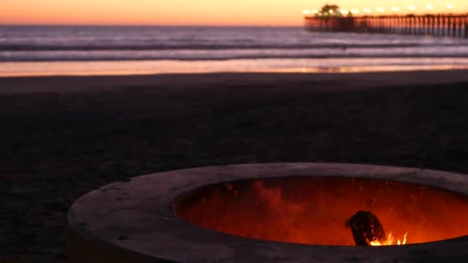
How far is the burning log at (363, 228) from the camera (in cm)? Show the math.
Endpoints: (361, 210), (379, 242)
Actual size ~ 15.5 cm
Size in pixels = sqrt((379 - 361)**2 + (242 - 210)**2) = 37 px
Focal length ~ 670 px
Depth = focal length * actual size / size in pixels = 670 * 15.5 / 37 = 280.7 cm
